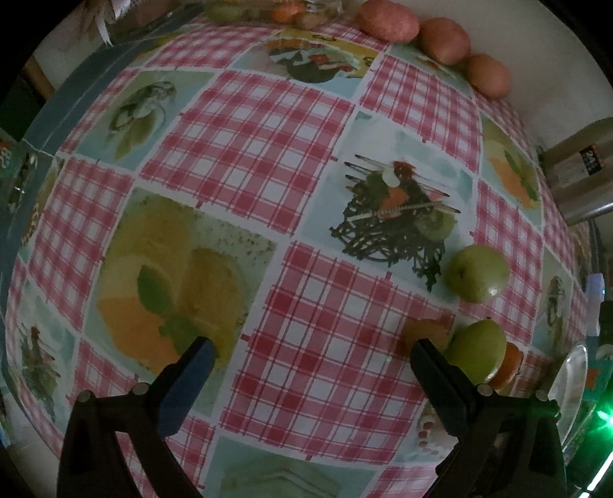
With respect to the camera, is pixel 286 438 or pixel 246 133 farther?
pixel 246 133

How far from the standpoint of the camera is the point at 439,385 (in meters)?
0.076

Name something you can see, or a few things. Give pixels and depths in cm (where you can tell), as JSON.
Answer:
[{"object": "green apples", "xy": [477, 354], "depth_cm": 10.7}, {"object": "brown fruit", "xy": [425, 335]}]

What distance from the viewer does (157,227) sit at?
4.94 inches

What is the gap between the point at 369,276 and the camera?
138 mm

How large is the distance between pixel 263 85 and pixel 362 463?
29.8 cm

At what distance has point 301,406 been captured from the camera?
12.3 cm

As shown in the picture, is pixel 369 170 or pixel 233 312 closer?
pixel 233 312

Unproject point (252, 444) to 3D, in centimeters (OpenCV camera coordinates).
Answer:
(-3.7, 11.0, 11.5)

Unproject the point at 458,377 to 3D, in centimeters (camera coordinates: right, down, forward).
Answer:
(5.7, 4.2, 7.1)

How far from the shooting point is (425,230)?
147mm

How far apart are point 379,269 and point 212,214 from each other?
0.351ft

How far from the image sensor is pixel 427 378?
8.7 cm

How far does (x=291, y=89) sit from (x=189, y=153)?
0.095 meters

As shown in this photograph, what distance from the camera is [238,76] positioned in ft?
0.478

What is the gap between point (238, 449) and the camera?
4.44 inches
